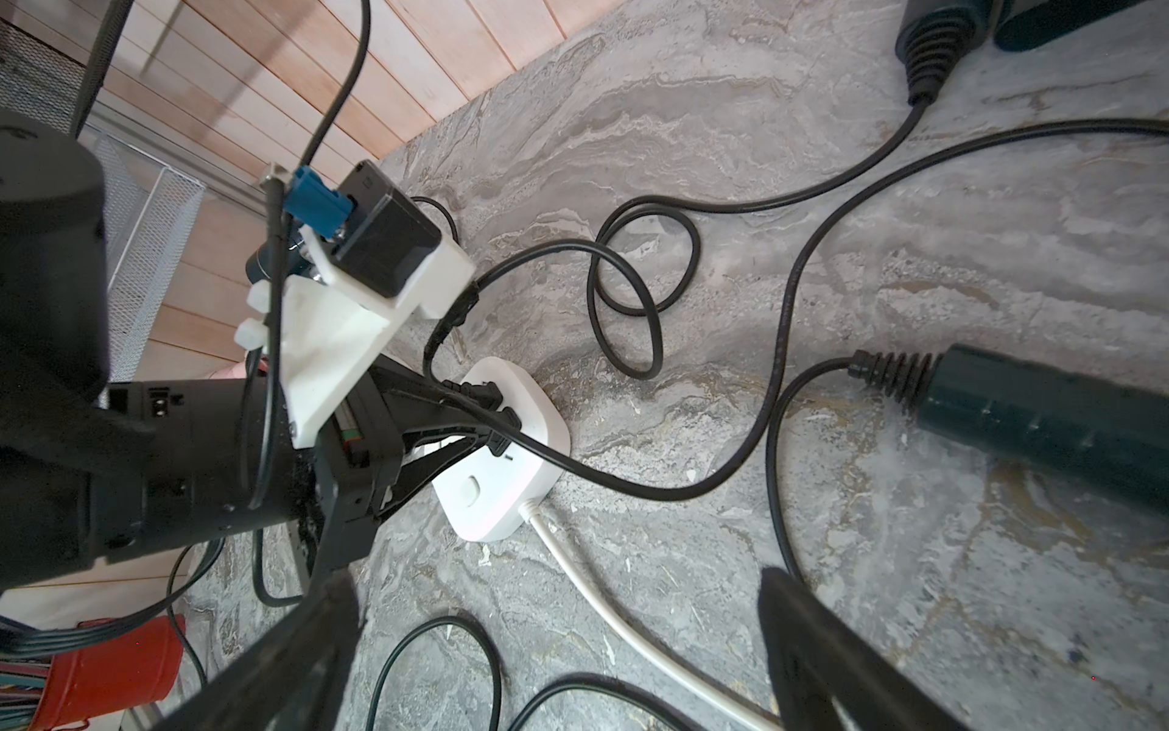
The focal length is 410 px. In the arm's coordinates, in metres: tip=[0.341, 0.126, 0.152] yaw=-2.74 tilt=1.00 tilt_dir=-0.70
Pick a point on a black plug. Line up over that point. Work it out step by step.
Black plug: at (944, 26)
Spot straight below the gripper: (728, 566)
Offset right in the picture: about 0.134 m
Offset up in the picture: about 0.213 m
Picture right, in the arm's axes = (cos(yaw), sin(yaw)) = (cos(-2.74), sin(-2.74)) = (-0.920, -0.391)
Picture up, in the arm's axes = (-sin(yaw), cos(yaw)) = (0.391, -0.920)
Move = offset right * picture right + offset up * picture up = 0.134 * (-0.920, -0.391) + 0.213 * (0.391, -0.920) = (-0.040, -0.248) m
Goal = tip + move = (0.341, 0.126) + (-0.040, -0.248) = (0.301, -0.122) m
Length of the move = sqrt((-0.040)^2 + (-0.248)^2) = 0.251 m
Lined up before moving (within 0.02 m)? 0.251 >= 0.02, so no
